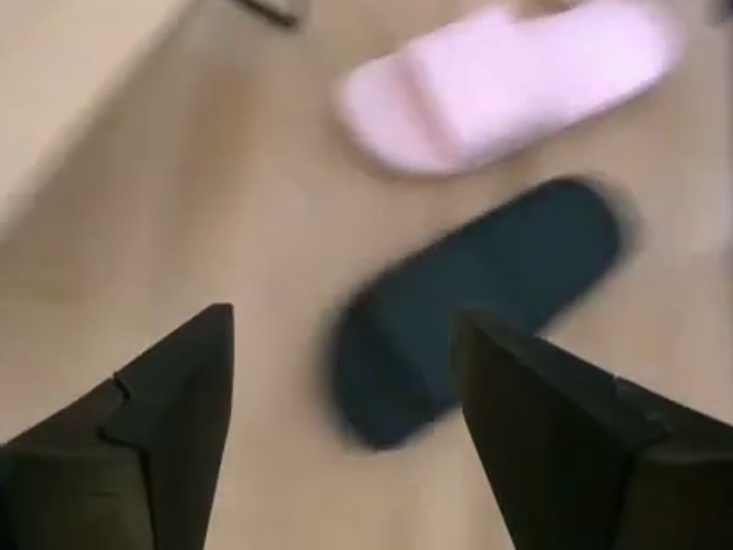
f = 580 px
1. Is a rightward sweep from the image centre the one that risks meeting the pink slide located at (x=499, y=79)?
yes
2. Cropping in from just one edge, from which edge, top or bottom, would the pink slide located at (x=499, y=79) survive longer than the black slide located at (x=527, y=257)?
bottom
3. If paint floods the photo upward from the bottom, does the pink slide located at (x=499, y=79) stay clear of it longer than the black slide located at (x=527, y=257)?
yes
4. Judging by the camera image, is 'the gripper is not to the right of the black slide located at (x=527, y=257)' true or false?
true
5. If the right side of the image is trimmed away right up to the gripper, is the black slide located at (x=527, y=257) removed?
yes
